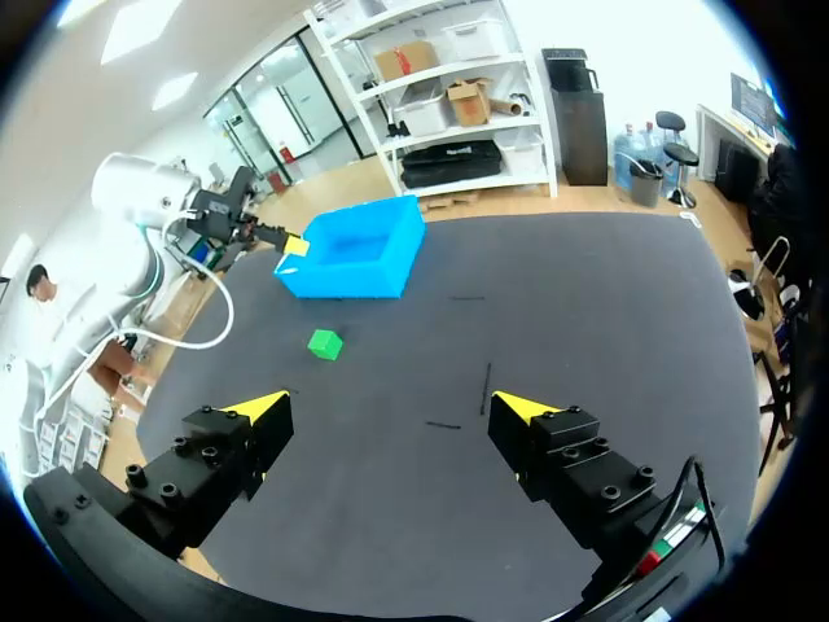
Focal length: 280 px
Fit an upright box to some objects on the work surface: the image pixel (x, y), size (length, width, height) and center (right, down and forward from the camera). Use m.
- green cube: [327, 345]; [0.034, 0.032, 0.027]; [-0.119, 0.050, 0.356] m

